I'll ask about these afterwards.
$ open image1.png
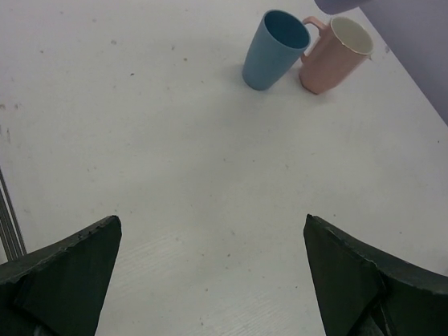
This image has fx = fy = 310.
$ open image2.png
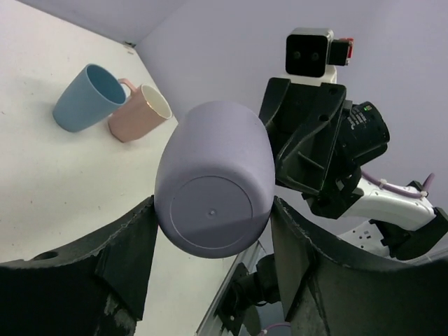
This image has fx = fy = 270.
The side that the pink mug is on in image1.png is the right.
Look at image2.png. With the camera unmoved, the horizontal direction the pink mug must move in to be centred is right.
